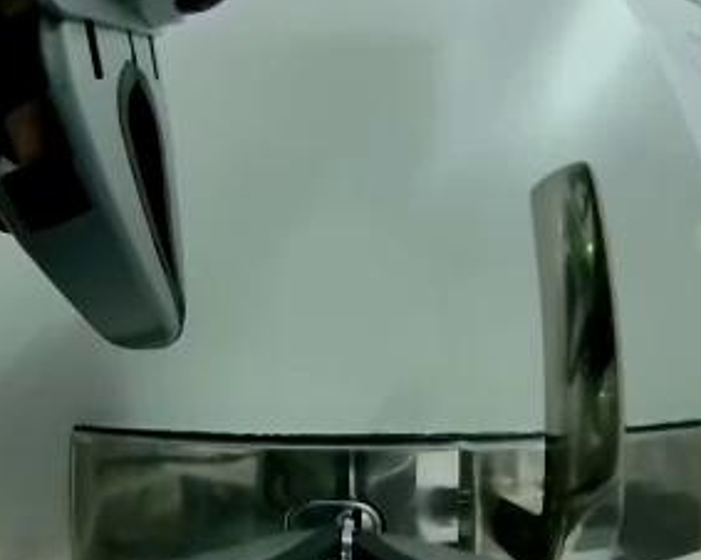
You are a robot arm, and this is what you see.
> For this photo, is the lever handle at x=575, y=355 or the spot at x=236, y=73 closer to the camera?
The lever handle at x=575, y=355
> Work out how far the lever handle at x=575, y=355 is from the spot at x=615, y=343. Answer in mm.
Around 12 mm
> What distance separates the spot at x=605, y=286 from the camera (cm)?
Around 9.5 cm
